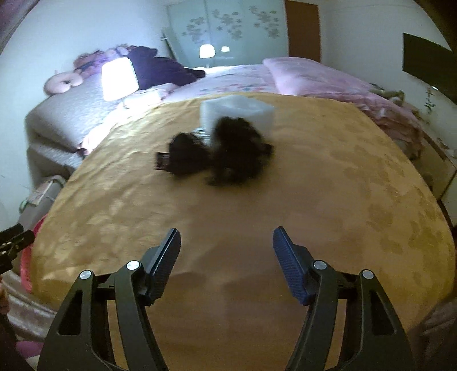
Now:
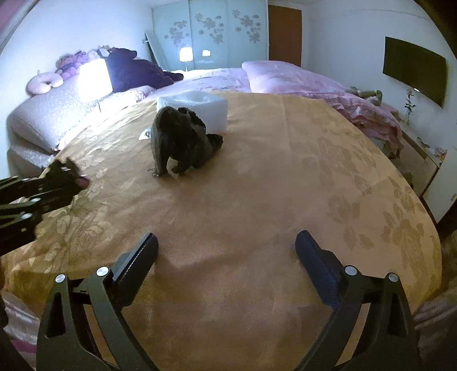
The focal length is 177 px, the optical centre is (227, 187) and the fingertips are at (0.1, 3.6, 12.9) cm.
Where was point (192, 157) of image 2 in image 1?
[248, 166]
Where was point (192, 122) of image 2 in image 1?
[250, 132]
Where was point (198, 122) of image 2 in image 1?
[254, 132]
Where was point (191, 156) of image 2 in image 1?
[247, 165]
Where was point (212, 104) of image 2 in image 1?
[264, 113]
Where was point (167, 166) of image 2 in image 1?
[224, 175]
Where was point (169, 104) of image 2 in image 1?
[221, 113]
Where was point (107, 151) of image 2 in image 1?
[148, 155]
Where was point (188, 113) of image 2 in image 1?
[245, 123]
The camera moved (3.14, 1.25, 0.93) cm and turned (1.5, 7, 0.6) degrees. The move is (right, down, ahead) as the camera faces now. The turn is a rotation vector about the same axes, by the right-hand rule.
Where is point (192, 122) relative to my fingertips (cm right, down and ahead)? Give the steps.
Same point in image 1: (250, 132)
Lens distortion: too large to triangulate
Estimated depth ≈ 13.9 cm
Right of the camera ≈ -2.9 cm
Down from the camera ≈ -5.5 cm
Offset = (right, down, depth) - fingertips = (-2.9, -5.5, 13.9) - (0.1, 3.6, 12.9) = (-3.0, -9.1, 1.0) cm
Between the fingers? no
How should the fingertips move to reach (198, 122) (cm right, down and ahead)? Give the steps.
Same point in image 1: (254, 132)
Lens distortion: too large to triangulate
Estimated depth ≈ 14.7 cm
Right of the camera ≈ -2.6 cm
Down from the camera ≈ -5.8 cm
Offset = (right, down, depth) - fingertips = (-2.6, -5.8, 14.7) - (0.1, 3.6, 12.9) = (-2.7, -9.4, 1.8) cm
Between the fingers? no
